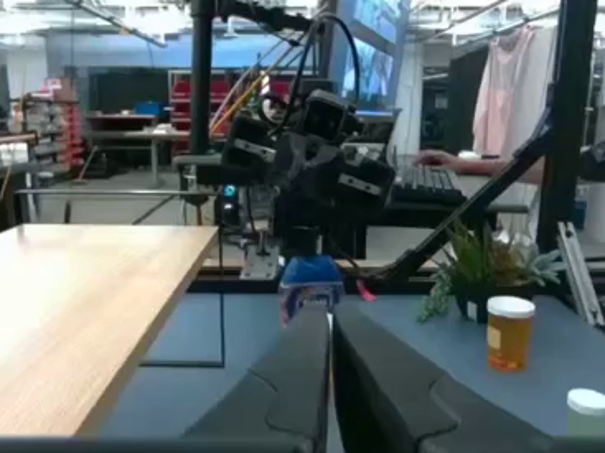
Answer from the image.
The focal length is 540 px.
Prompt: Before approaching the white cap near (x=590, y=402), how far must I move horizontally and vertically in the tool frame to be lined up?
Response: right 20.3cm; down 18.0cm

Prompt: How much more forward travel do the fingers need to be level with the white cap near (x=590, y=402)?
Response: 21.0cm

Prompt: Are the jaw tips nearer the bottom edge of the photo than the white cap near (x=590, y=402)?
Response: no

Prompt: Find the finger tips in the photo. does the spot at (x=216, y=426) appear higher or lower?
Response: lower

